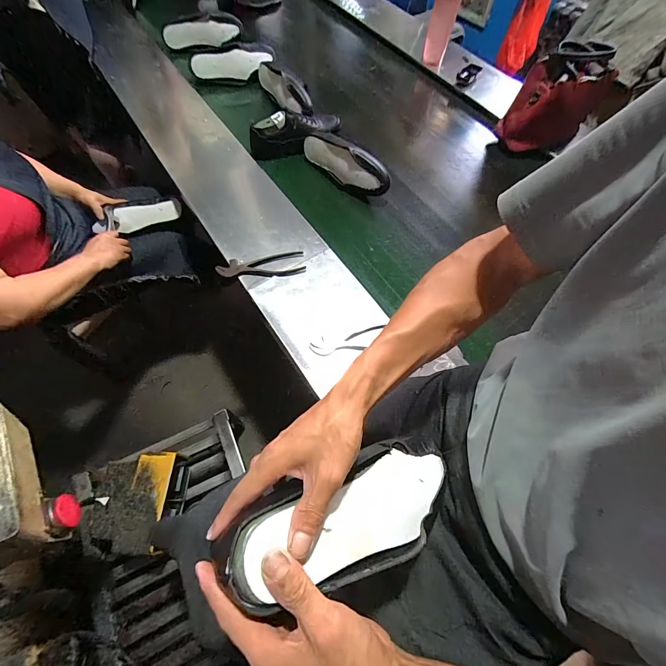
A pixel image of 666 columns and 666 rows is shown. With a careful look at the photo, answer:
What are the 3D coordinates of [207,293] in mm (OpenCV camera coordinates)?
(-433, -137, 1126)

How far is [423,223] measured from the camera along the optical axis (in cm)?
88.1

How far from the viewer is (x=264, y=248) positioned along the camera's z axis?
0.784 metres

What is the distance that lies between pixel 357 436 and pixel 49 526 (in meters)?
0.635

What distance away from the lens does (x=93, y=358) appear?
3.880 feet

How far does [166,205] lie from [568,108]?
1.236 m

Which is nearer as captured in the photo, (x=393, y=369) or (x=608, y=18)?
(x=393, y=369)

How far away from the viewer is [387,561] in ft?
0.988

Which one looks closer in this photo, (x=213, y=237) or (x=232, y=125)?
(x=213, y=237)

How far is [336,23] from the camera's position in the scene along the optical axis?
53.18 inches

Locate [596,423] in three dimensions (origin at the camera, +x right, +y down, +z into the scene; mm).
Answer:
(196, 67, 243)

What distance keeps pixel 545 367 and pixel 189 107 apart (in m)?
1.330

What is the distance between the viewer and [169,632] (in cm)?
83.6

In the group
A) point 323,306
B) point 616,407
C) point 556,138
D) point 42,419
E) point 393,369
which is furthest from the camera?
point 42,419

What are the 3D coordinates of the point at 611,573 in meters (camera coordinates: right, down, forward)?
(0.211, 0.182, 0.248)

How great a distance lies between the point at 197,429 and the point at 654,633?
3.349 ft

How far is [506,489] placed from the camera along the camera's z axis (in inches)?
13.03

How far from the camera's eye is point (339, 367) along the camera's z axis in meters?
0.666

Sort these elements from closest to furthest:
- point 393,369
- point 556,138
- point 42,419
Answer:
point 393,369, point 556,138, point 42,419

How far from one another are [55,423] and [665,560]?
156.8 centimetres

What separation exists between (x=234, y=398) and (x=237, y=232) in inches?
32.80

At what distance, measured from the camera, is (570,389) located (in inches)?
10.90

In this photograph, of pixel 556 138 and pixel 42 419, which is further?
pixel 42 419
